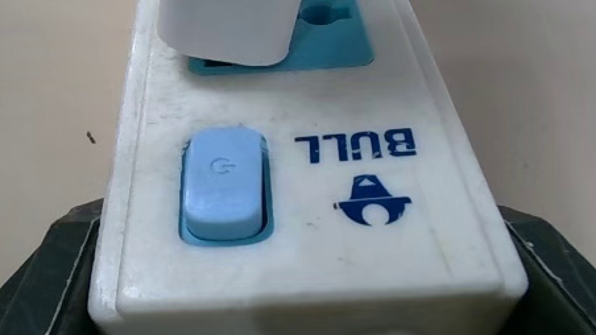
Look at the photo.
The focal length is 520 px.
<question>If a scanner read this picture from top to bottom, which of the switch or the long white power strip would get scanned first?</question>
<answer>the switch</answer>
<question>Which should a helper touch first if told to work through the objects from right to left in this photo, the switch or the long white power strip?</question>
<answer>the long white power strip</answer>
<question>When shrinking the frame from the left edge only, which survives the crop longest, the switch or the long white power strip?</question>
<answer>the long white power strip</answer>
